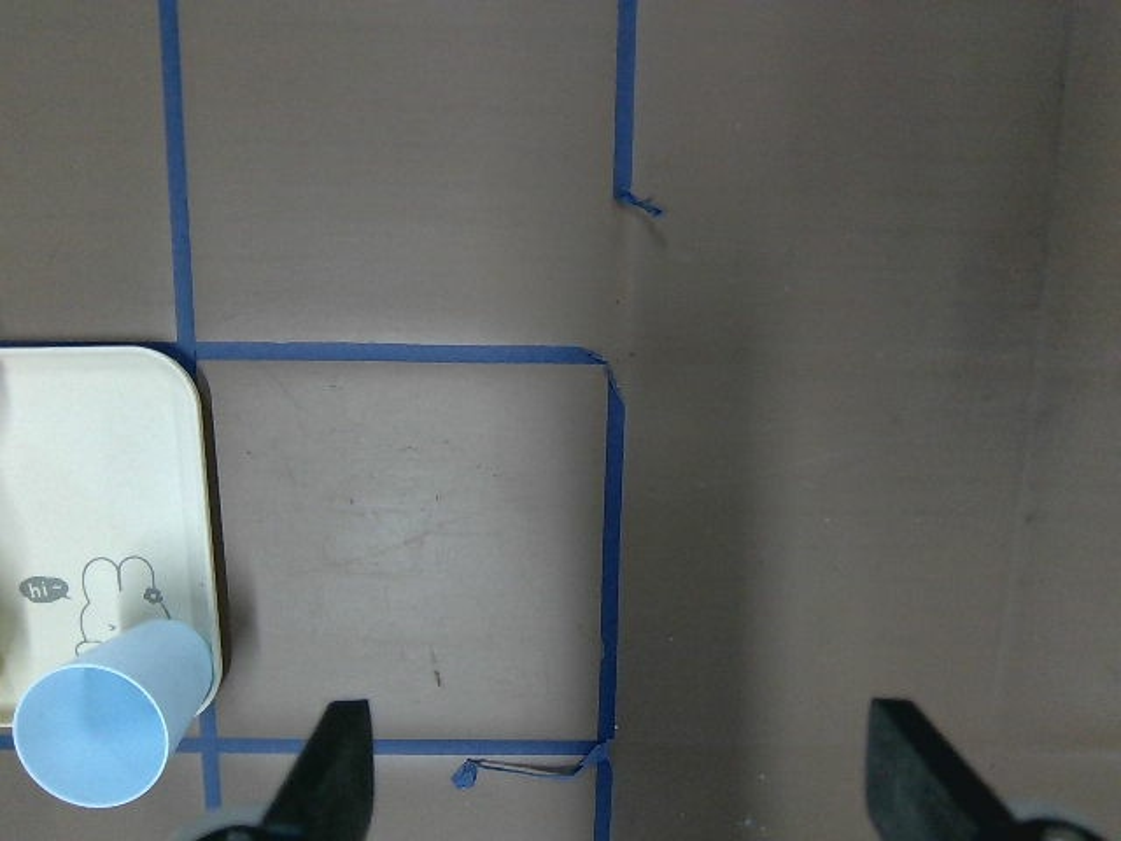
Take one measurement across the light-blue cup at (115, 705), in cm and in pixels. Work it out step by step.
Physical size ≈ 7.4 cm
Opposite edges: (85, 652), (157, 778)
Size in the image = √((157 - 85)² + (778 - 652)²) = 145 px
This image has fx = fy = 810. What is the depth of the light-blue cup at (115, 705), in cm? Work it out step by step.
Distance = focal length × physical size / size in the image = 810 × 7.4 / 145 = 41.3 cm
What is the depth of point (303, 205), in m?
0.441
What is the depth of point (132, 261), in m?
0.444
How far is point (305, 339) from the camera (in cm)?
45.2
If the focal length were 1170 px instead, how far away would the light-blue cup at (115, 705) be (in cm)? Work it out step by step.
Distance = focal length × physical size / size in the image = 1170 × 7.4 / 145 = 59.7 cm
